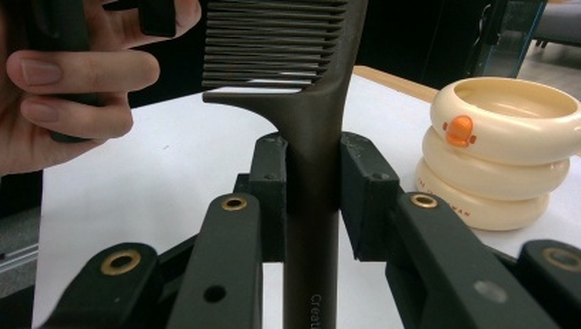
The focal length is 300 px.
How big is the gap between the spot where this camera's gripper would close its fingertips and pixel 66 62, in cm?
13.3

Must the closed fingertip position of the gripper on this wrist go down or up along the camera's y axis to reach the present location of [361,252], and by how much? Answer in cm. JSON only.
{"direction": "down", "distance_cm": 1.8}

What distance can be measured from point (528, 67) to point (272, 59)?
134.60 inches

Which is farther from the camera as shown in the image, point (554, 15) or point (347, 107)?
point (554, 15)

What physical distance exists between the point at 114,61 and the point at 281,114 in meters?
0.12

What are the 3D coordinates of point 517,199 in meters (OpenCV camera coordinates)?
(0.168, 0.026, 0.218)

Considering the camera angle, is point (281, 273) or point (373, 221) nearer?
point (373, 221)

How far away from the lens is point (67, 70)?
14.3cm

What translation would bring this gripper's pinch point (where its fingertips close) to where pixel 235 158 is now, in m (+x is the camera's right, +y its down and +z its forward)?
(-0.073, -0.013, 0.234)

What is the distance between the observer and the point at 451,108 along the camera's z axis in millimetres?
218

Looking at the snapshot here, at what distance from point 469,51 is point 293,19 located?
1557 mm

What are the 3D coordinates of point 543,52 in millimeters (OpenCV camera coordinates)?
(2534, -1115, 2959)

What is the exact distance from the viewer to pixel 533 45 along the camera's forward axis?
10.460ft

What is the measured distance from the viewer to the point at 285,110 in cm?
8.7

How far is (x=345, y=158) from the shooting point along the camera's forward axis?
9.0 cm

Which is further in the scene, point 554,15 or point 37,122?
point 554,15

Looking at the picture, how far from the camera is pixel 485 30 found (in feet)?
4.16

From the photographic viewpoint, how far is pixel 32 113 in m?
0.14

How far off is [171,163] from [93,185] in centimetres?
8.1

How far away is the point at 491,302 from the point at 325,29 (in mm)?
75

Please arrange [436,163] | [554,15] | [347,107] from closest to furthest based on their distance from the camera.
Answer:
[436,163], [347,107], [554,15]

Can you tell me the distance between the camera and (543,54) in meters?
2.93

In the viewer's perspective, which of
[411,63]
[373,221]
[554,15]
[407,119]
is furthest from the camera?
[554,15]

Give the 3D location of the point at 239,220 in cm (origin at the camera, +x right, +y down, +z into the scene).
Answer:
(-1.1, 1.2, 6.4)

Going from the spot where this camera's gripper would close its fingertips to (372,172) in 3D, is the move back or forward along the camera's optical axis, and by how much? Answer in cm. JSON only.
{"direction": "back", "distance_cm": 3.6}

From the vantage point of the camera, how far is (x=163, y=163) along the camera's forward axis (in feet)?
1.12

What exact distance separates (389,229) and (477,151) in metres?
0.17
